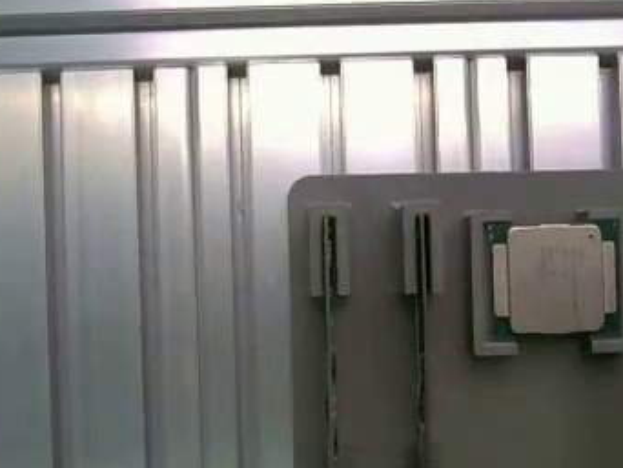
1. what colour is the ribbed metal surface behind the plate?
Silver
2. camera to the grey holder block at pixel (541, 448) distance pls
29.0 cm
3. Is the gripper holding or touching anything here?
No gripper is visible in the frame, so nothing can be seen being held or touched.
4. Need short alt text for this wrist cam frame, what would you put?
Computer parts on a grey fixture plate
